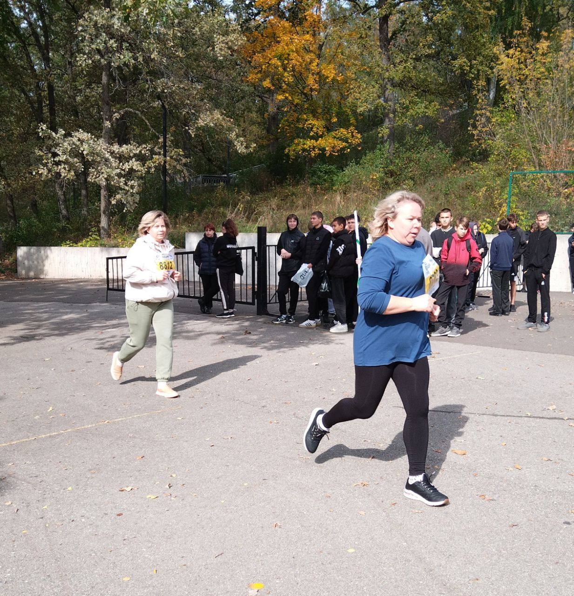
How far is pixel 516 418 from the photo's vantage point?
20.2 ft

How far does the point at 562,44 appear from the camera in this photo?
25.9m

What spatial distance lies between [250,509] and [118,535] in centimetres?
82

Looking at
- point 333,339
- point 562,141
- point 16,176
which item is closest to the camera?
point 333,339

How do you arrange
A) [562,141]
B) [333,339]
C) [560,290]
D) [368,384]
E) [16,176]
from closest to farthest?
[368,384] → [333,339] → [560,290] → [562,141] → [16,176]

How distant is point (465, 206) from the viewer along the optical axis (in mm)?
24109

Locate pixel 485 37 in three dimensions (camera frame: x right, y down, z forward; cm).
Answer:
(862, -1129, 2903)

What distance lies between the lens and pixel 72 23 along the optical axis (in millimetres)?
27516

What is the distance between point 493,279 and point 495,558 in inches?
396

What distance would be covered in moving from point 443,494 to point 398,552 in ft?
2.72

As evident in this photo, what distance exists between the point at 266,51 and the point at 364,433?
25.6m

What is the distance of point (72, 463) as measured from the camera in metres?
5.08

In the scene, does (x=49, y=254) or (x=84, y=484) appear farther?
(x=49, y=254)

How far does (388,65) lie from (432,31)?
2835mm

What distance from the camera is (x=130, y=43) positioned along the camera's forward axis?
22938 mm

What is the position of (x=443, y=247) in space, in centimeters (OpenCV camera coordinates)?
(251, -80, 1075)

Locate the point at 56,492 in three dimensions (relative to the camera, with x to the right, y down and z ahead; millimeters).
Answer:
(-1561, 1316, 4535)

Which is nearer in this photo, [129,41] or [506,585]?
[506,585]

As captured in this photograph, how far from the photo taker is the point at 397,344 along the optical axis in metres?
4.30

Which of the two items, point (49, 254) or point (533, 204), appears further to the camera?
point (49, 254)

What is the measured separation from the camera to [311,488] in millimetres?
4555

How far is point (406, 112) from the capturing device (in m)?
29.0

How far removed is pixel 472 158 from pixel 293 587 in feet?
98.7
